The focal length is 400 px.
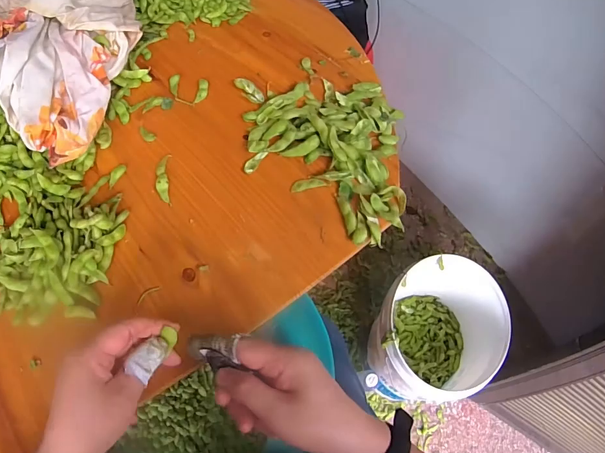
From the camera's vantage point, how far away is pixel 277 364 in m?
0.274

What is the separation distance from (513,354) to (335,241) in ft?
4.111

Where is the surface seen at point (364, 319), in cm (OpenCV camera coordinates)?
(19.6, 27.5, 117.3)

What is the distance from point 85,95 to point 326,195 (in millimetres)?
319

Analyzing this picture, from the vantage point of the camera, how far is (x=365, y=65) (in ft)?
1.869

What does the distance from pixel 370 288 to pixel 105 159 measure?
97.2 centimetres

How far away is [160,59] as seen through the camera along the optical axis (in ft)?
1.807

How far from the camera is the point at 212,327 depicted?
377mm

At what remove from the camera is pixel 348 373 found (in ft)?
2.015

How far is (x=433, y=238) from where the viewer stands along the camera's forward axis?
1.412 m

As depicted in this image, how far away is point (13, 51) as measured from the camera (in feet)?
1.181

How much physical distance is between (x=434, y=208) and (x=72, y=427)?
145.4cm

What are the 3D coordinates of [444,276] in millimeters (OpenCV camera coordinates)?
(356, 117, 933)

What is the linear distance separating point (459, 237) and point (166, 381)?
1.322 metres

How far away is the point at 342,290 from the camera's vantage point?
4.091ft

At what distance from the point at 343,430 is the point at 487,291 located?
760mm

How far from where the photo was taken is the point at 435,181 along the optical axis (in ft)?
4.296

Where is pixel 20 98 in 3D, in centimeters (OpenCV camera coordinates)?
(-34.0, -16.9, 38.6)
